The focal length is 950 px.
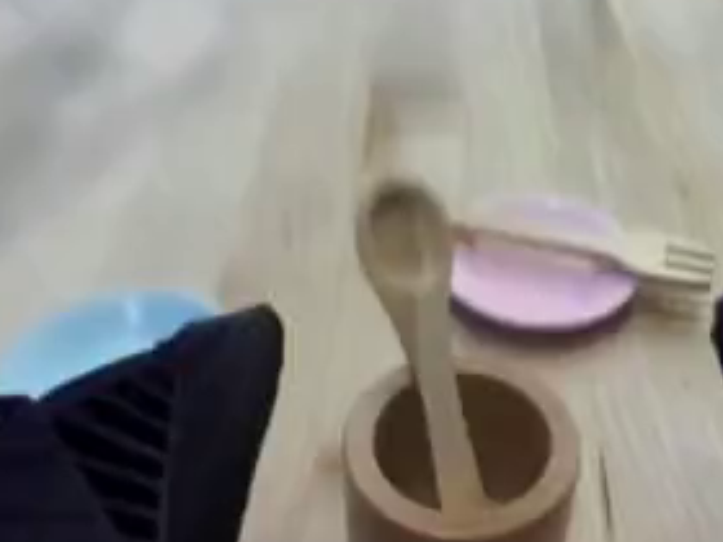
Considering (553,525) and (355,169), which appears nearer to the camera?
(553,525)

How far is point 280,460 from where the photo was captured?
0.978 ft

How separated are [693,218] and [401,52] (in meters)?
0.187

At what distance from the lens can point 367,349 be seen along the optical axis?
1.089 feet

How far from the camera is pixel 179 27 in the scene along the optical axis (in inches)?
20.23

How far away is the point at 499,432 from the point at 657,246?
5.29 inches

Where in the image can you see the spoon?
[414, 323]

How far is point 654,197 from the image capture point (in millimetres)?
396

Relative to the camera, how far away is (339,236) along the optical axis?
380 millimetres

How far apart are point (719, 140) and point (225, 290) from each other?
0.787 feet

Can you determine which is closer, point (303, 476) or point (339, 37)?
point (303, 476)

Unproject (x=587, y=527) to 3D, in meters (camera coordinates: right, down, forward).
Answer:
(0.067, 0.076, 0.274)

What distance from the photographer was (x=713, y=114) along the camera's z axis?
0.448 m

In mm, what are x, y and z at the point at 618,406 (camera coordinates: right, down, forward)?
(86, 45, 308)

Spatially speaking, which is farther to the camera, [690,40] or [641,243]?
[690,40]

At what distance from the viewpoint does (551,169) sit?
1.358 feet

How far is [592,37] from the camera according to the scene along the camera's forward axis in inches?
20.09

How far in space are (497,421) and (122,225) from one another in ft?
0.644
